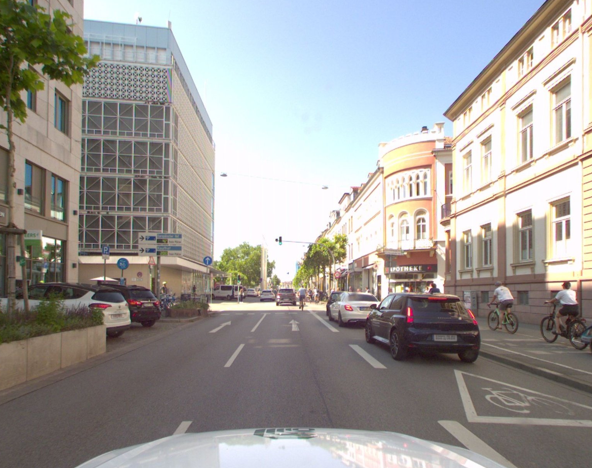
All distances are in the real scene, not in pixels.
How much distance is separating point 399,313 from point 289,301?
23.6 metres

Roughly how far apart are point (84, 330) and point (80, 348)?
0.39 m

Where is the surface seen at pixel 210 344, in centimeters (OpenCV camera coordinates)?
(-239, 301, 995)

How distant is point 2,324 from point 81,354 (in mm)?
1977

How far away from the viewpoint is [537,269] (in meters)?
15.5

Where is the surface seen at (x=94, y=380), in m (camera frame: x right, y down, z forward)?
(-3.47, 2.48, 6.01)

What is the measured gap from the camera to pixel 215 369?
269 inches

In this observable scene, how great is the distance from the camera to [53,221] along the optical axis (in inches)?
837

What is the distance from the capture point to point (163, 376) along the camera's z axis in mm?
6331

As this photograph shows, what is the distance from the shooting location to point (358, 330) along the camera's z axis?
1391 centimetres

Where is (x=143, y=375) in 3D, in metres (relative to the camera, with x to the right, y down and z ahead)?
(-2.79, 2.53, 6.39)

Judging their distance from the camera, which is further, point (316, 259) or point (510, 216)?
point (316, 259)

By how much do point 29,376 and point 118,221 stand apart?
127ft

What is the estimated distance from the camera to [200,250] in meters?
56.2

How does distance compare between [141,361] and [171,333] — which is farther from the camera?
[171,333]

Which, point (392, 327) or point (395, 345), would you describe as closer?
point (395, 345)

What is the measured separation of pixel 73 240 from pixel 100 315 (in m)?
17.1

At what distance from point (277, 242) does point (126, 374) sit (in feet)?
104

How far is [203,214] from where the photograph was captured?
5916 cm

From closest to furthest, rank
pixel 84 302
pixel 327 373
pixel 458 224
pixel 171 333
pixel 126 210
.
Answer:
1. pixel 327 373
2. pixel 84 302
3. pixel 171 333
4. pixel 458 224
5. pixel 126 210

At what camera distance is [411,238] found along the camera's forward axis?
35.6 m

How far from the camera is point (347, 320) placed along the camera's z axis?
14456mm

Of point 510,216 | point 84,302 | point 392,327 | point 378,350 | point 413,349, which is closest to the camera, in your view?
point 413,349
